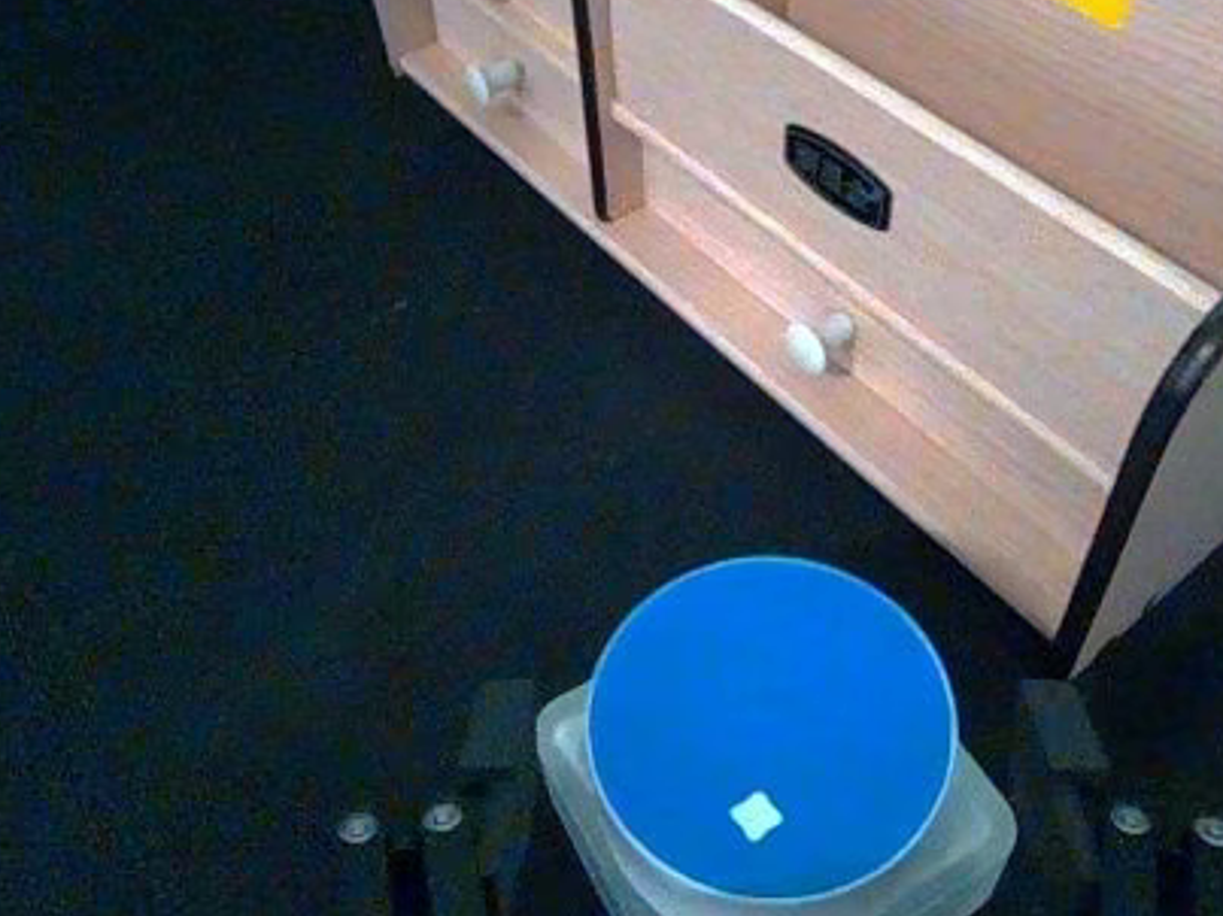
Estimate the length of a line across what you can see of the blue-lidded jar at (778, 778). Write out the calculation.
Actual size ≈ 6.2 cm
Opposite edges: (586, 870), (953, 695)
Apparent size = √((953 − 586)² + (870 − 695)²) = 407 px
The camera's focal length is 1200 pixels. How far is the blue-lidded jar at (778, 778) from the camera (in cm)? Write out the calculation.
Depth = focal length × actual size / apparent size = 1200 × 6.2 / 407 = 18.3 cm
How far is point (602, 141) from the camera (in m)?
0.30
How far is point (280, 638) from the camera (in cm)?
24.3
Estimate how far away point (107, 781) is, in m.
0.22
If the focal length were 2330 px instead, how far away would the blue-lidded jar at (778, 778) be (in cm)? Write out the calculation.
Depth = focal length × actual size / apparent size = 2330 × 6.2 / 407 = 35.5 cm
